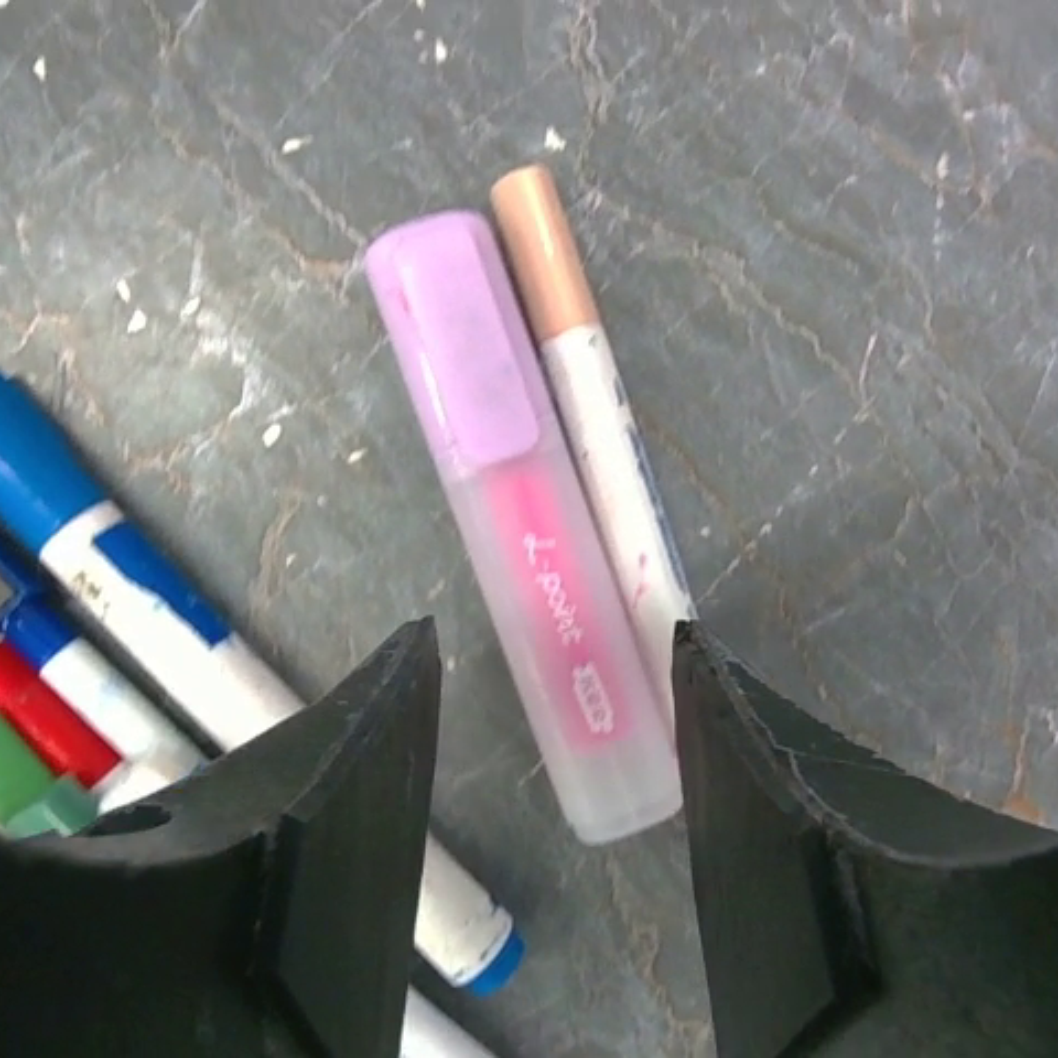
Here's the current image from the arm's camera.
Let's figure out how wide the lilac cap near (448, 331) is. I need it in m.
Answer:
Approximately 0.023 metres.
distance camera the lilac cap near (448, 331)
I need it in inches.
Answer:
Approximately 6.4 inches.
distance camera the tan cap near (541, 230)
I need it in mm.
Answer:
Approximately 173 millimetres.
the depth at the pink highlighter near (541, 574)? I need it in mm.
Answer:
Approximately 169 millimetres.
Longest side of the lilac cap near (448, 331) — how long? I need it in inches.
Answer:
Approximately 1.7 inches.
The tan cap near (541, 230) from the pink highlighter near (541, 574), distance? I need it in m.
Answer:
Approximately 0.062 metres.
